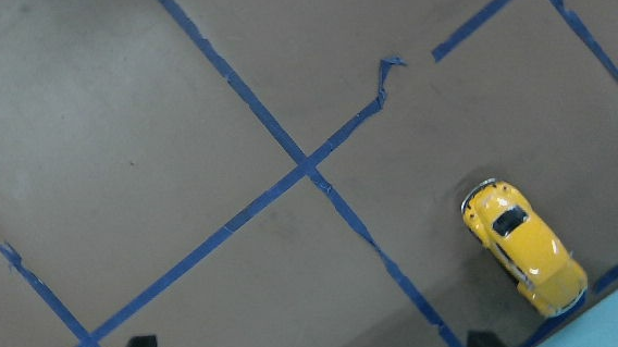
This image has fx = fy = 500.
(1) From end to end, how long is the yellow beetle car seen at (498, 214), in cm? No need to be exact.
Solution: 12 centimetres
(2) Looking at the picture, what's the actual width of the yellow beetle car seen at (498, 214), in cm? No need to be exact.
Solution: 5 centimetres
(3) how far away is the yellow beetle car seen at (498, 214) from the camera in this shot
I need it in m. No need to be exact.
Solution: 0.39 metres
